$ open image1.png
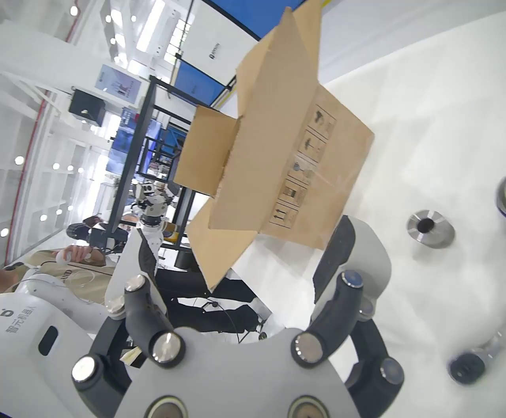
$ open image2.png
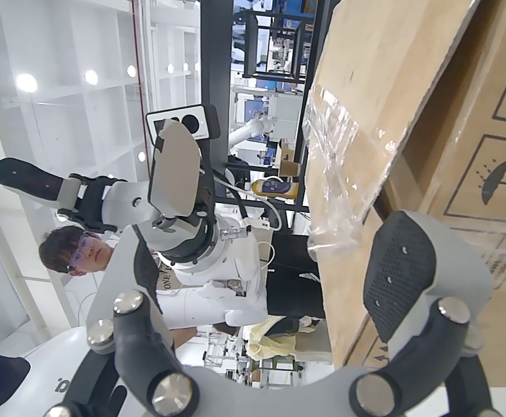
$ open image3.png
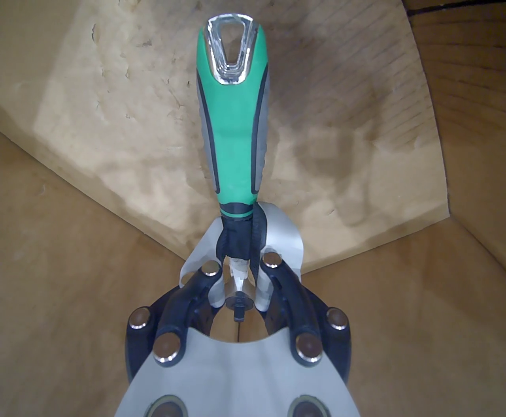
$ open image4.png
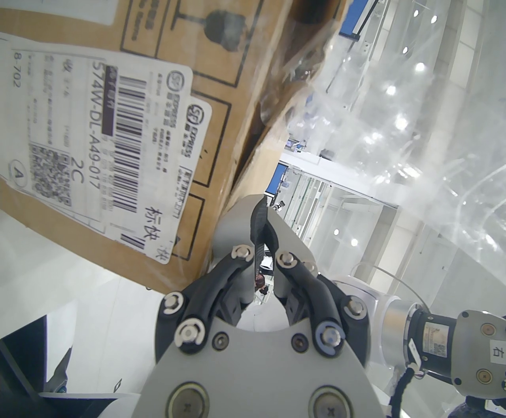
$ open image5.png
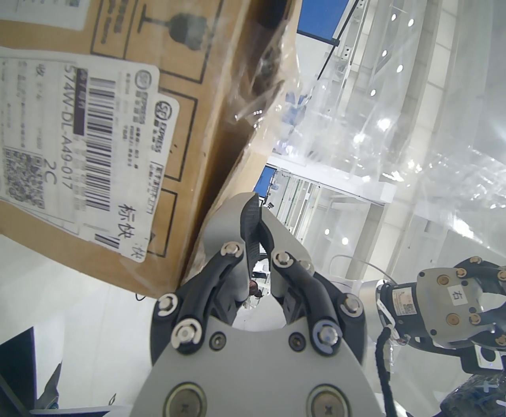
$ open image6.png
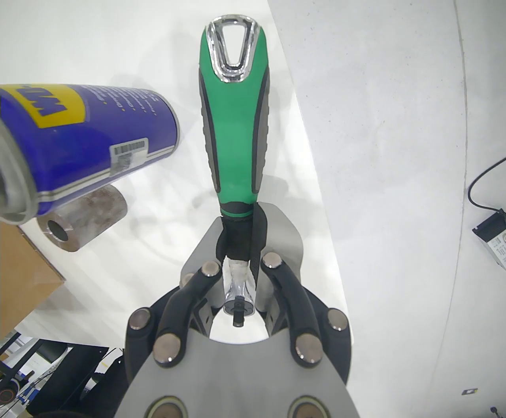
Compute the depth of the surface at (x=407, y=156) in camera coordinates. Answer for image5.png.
About 421.4 cm
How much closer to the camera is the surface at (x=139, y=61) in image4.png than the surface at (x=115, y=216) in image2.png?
16.1 cm
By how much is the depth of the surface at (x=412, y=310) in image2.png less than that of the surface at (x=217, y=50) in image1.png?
269.8 cm
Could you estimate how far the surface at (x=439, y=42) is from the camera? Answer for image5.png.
About 374.4 cm
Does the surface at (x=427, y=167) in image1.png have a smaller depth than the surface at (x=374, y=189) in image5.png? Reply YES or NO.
YES
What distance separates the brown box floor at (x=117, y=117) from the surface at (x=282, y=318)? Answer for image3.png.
About 13.9 cm
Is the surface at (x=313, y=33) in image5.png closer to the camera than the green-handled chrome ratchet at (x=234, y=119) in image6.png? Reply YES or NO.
NO
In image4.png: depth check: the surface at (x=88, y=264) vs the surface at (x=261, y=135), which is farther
The surface at (x=88, y=264)
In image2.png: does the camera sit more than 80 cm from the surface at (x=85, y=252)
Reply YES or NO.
YES
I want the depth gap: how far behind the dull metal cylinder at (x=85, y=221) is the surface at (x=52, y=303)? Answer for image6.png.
About 20.2 cm
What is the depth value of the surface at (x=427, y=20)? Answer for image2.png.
About 9.0 cm
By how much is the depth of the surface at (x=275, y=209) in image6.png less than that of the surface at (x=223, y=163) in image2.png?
97.8 cm
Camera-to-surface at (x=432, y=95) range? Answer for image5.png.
About 394.0 cm
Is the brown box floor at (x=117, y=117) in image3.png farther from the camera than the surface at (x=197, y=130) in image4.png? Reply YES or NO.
YES
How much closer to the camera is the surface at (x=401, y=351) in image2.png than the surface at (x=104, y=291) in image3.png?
6.4 cm
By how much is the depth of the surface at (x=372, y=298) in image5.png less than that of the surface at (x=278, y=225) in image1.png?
10.1 cm
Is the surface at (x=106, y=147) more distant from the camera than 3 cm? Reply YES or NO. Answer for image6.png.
YES
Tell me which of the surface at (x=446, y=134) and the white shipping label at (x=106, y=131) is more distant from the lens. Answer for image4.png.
The surface at (x=446, y=134)
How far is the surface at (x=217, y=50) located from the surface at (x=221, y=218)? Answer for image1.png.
About 355.6 cm
